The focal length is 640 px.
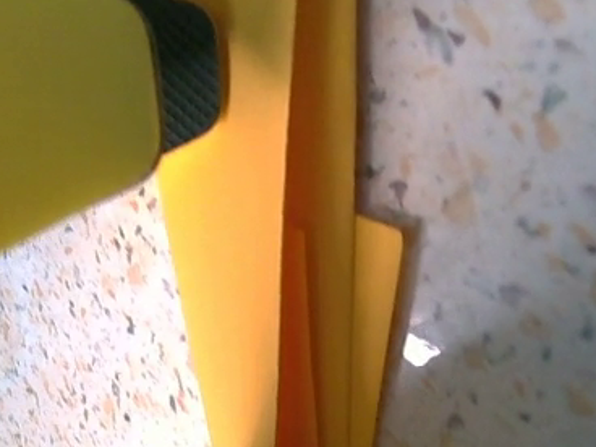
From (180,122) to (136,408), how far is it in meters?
0.07

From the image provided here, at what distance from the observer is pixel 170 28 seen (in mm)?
76

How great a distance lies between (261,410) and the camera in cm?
8.7

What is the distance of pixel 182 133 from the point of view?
3.15 inches

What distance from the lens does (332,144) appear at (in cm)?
7.5

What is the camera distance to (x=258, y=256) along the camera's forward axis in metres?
0.09

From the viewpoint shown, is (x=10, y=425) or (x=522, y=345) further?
(x=10, y=425)

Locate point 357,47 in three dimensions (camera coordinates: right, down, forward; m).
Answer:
(0.006, -0.019, 0.074)

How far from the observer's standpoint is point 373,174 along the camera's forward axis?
2.93 inches

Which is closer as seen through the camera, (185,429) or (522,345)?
(522,345)

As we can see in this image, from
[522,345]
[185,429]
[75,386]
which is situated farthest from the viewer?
[75,386]

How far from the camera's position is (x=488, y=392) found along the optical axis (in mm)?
68

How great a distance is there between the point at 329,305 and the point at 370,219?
12 millimetres

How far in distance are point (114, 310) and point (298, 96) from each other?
0.218 ft

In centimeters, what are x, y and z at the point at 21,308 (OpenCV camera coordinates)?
(-7.0, 2.2, 15.5)

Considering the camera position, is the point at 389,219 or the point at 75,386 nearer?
the point at 389,219

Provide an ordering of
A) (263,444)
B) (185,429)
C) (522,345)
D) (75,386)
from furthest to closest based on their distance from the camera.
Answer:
(75,386) > (185,429) > (263,444) > (522,345)

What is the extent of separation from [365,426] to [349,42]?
0.151 feet

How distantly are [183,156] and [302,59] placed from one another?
28 mm

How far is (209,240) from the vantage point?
0.306 ft

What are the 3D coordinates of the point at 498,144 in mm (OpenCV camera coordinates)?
(19, -7, 64)

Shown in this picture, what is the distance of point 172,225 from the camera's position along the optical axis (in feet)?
0.33
